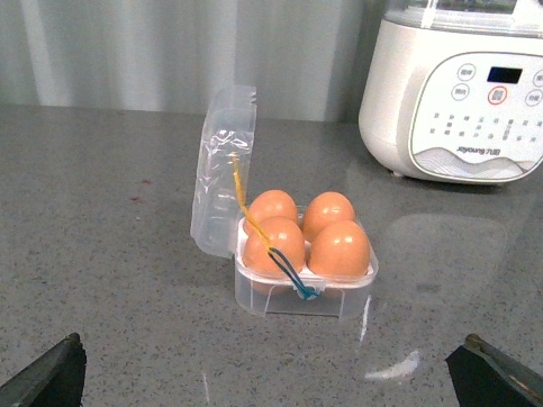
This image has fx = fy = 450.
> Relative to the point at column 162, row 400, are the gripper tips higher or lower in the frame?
higher
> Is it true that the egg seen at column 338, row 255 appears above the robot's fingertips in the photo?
yes
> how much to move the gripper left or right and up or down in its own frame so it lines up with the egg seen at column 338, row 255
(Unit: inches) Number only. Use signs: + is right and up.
2.6, -3.2
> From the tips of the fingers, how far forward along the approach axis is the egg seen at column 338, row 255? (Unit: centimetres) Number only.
18.3
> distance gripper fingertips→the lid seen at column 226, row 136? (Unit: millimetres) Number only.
183
